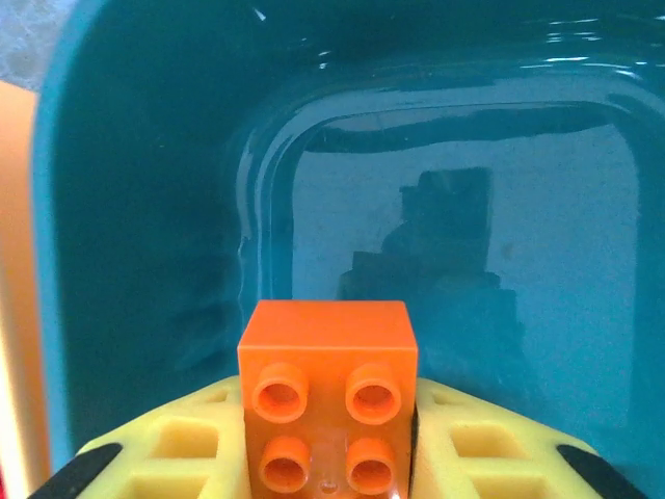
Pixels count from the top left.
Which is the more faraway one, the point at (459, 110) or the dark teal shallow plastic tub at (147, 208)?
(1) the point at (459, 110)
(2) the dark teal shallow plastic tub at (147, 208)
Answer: 1
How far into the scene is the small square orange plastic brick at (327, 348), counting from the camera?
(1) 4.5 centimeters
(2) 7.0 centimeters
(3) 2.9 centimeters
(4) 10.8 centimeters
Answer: 2
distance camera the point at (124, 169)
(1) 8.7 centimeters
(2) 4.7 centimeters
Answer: 1
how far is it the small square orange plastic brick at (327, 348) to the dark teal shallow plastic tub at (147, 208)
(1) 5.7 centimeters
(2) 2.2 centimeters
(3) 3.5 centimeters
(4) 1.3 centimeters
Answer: 1
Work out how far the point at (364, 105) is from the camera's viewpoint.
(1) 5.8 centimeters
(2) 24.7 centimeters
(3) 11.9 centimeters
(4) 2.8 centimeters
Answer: 3
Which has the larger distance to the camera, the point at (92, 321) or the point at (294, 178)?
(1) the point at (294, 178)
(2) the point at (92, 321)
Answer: 1
